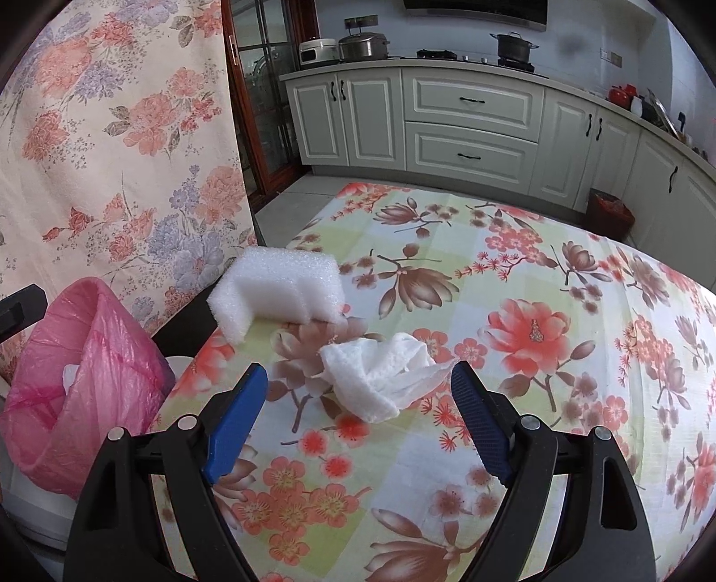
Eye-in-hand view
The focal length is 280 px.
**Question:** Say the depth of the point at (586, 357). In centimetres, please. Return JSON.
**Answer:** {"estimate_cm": 16.1}

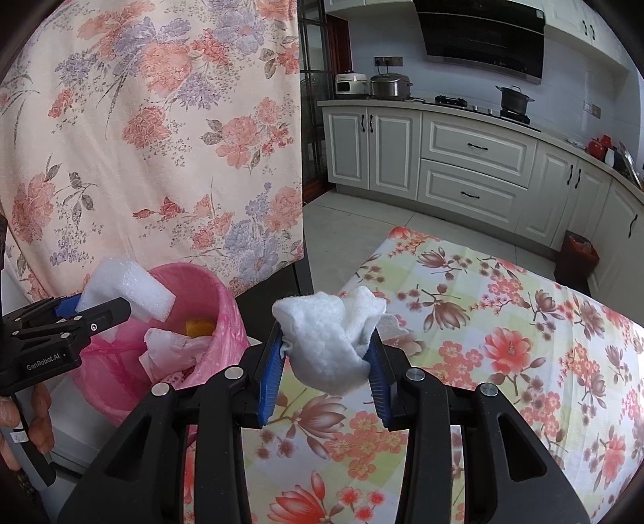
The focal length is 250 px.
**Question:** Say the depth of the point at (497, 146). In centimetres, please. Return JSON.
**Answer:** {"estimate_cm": 104.8}

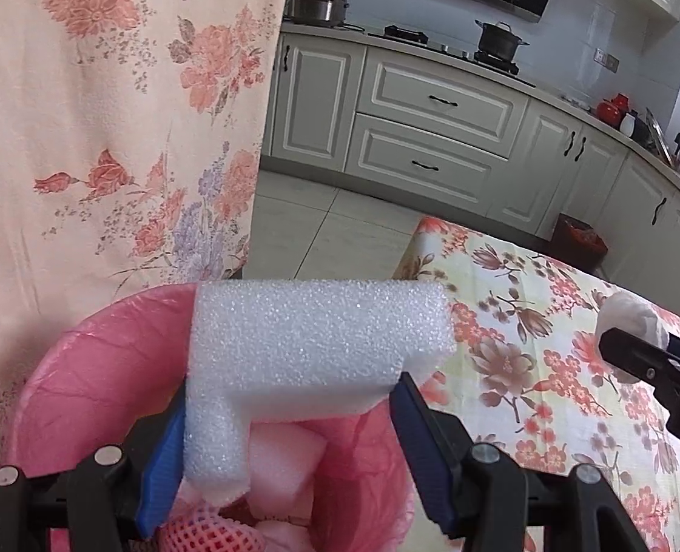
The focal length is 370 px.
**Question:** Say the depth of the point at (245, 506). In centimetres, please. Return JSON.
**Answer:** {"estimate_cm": 27.8}

